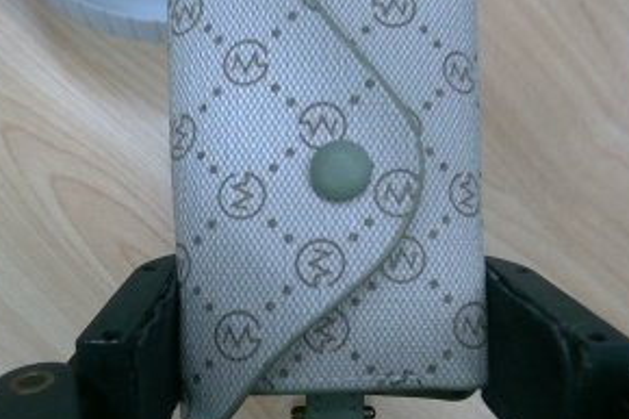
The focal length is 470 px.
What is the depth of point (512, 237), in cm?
20.2
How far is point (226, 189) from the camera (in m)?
0.081
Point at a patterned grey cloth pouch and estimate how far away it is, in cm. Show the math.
Pixel: (324, 109)
Edge pixels: (176, 213), (477, 203)
Span in pixels = √((477 - 176)² + (213 - 203)²) = 301 px
True span ≈ 5.4 cm
Distance = focal length × true span / span in pixels = 470 × 5.4 / 301 = 8.4 cm
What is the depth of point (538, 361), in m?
0.073
